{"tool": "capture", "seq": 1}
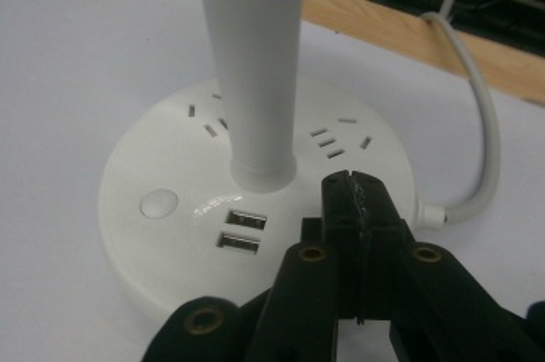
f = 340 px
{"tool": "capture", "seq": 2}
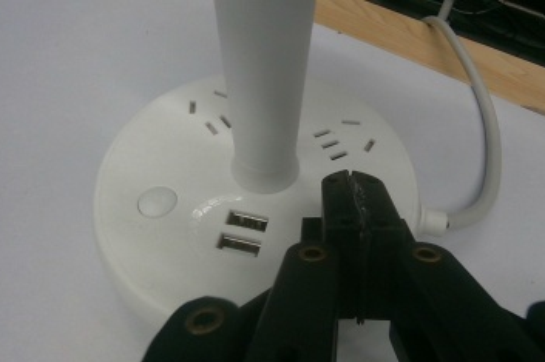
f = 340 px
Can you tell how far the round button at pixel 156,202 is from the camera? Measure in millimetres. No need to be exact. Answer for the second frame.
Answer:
The camera is 110 millimetres from the round button at pixel 156,202.
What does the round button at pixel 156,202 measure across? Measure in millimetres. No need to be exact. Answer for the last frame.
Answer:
About 12 millimetres across.
